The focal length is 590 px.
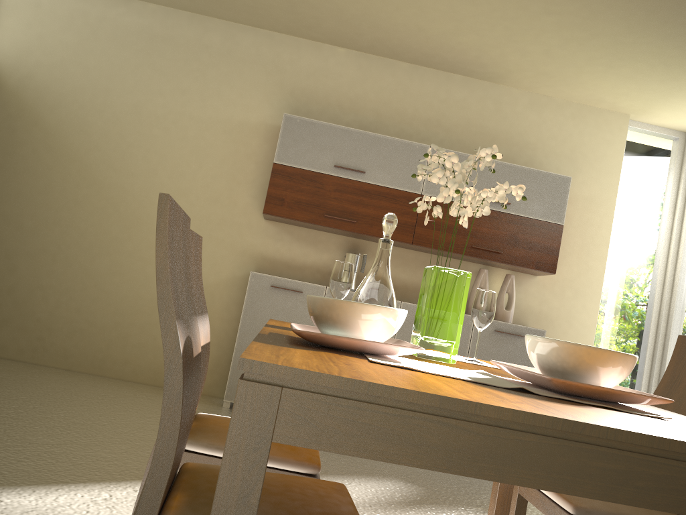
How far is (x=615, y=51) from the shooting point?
415 cm

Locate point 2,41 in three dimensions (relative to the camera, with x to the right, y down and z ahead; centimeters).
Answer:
(-269, -171, 469)

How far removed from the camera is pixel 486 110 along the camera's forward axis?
198 inches

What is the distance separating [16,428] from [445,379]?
8.58 ft

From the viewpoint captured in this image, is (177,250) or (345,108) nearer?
(177,250)

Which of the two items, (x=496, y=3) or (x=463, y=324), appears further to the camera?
(x=463, y=324)

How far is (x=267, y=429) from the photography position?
2.59 feet

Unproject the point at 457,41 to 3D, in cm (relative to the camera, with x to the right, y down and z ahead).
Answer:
(86, -162, 444)

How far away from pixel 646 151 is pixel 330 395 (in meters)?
5.33

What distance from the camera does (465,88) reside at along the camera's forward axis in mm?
5020

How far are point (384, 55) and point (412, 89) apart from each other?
14.1 inches

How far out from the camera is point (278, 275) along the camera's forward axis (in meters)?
4.77

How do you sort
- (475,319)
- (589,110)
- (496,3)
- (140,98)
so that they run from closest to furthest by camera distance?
(475,319) → (496,3) → (140,98) → (589,110)

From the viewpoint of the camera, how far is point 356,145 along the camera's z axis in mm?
4548

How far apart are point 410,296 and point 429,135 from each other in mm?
1357

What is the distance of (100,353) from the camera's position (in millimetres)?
4601

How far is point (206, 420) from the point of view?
175 cm

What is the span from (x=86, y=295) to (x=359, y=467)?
257cm

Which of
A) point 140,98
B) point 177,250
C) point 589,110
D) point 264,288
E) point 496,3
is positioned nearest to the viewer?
point 177,250

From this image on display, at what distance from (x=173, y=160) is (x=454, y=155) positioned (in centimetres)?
359

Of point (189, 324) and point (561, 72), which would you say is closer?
point (189, 324)

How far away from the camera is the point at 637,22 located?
3742 millimetres

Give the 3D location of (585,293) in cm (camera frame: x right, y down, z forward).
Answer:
(204, 30, 500)
